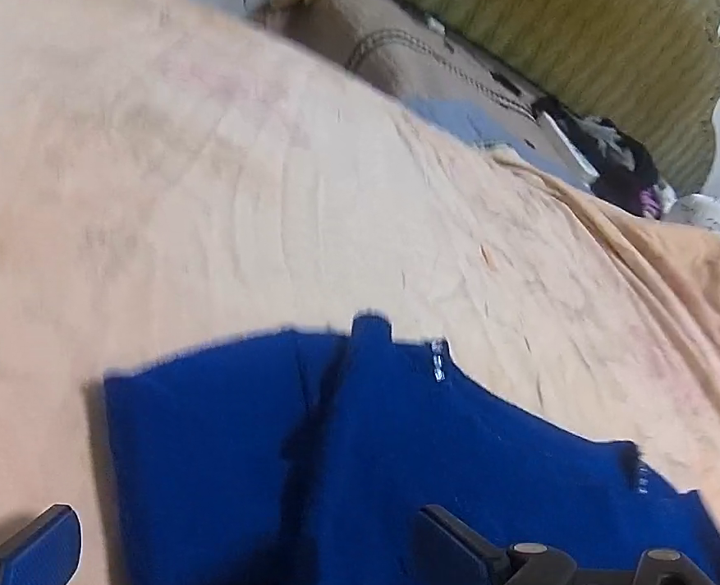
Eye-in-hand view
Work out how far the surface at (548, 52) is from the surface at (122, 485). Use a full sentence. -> The segment joining the surface at (548, 52) and the surface at (122, 485) has a length of 158.2 cm.
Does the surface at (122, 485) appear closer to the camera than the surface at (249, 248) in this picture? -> Yes.
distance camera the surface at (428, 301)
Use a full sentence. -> The range from the camera to the surface at (428, 301) is 34.6 cm.
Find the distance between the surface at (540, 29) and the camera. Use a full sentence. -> The surface at (540, 29) sits 140.9 cm from the camera.
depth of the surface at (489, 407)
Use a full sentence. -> Judging by eye, the surface at (489, 407) is 30.9 cm from the camera.
